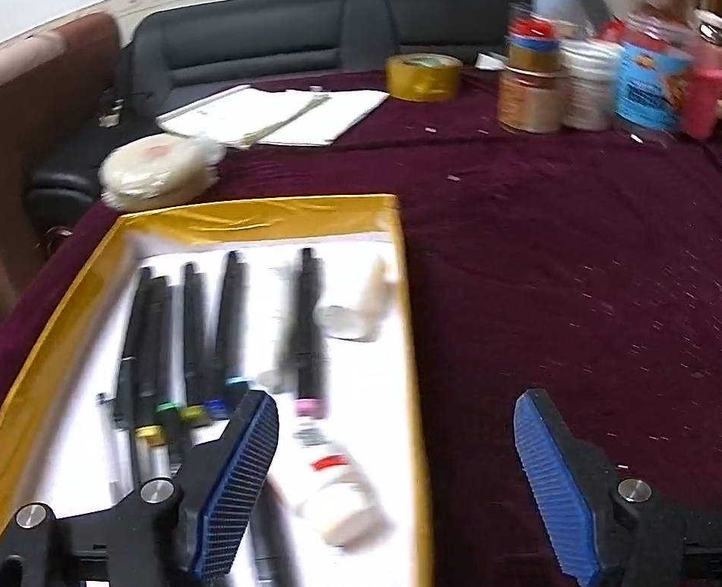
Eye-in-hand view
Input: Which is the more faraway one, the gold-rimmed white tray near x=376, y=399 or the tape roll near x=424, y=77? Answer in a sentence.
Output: I'd go with the tape roll.
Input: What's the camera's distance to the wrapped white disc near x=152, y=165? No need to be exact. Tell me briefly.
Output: Close to 41 cm.
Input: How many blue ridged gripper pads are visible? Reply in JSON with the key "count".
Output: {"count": 2}
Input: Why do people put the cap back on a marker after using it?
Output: They put the cap back on so the ink in the tip doesn't dry out.
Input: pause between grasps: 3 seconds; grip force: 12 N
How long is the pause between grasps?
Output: The pause between grasps is 3 seconds.
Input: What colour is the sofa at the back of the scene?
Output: The sofa is black.
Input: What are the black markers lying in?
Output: A white tray with a yellow rim
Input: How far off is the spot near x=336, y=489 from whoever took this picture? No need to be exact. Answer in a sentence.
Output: It's 18 cm away.
